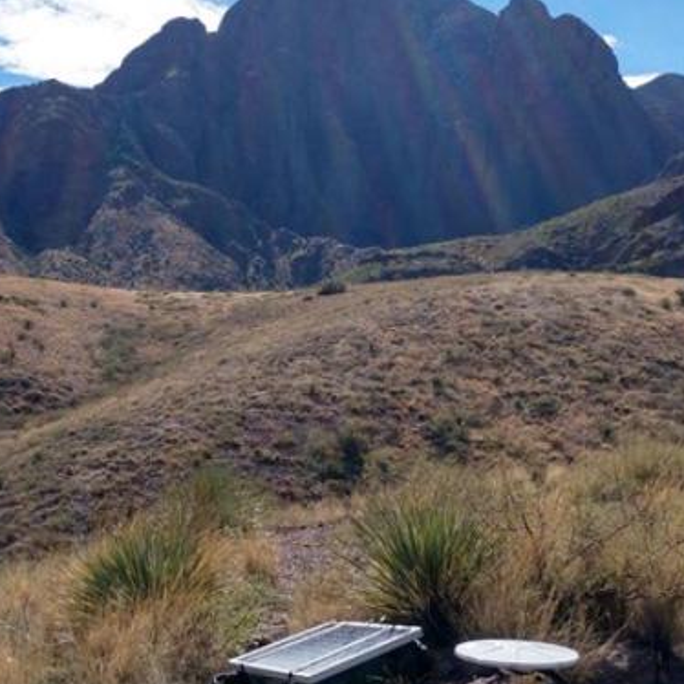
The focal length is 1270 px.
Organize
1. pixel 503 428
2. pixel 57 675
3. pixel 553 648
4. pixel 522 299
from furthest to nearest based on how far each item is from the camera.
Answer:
1. pixel 522 299
2. pixel 503 428
3. pixel 57 675
4. pixel 553 648

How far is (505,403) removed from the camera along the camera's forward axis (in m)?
33.7

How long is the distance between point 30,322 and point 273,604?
4224 centimetres

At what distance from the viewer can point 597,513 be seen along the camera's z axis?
32.0ft

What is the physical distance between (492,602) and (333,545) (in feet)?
10.5

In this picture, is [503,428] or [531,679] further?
[503,428]

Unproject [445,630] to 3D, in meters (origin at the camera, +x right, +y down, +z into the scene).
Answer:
(0.64, 1.79, 7.95)

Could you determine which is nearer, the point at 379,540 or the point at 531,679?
the point at 531,679

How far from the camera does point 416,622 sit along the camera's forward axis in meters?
8.04

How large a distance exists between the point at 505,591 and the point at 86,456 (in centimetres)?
2229

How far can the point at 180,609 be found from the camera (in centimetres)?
820

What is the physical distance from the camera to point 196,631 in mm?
8061

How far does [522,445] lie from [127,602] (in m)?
23.0

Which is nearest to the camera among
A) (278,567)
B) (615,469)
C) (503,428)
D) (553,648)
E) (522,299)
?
(553,648)

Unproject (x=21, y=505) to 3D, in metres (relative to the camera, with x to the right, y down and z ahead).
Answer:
(-6.84, 3.50, 26.75)

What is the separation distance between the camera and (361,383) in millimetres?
34310

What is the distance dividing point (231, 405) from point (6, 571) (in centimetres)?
1725

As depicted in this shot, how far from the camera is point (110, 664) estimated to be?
7.40m

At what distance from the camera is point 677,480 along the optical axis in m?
14.1

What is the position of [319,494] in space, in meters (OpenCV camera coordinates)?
(-0.49, 3.23, 26.89)

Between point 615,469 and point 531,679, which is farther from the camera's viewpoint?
point 615,469

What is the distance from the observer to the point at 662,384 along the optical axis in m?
35.5

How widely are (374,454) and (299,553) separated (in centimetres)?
1630
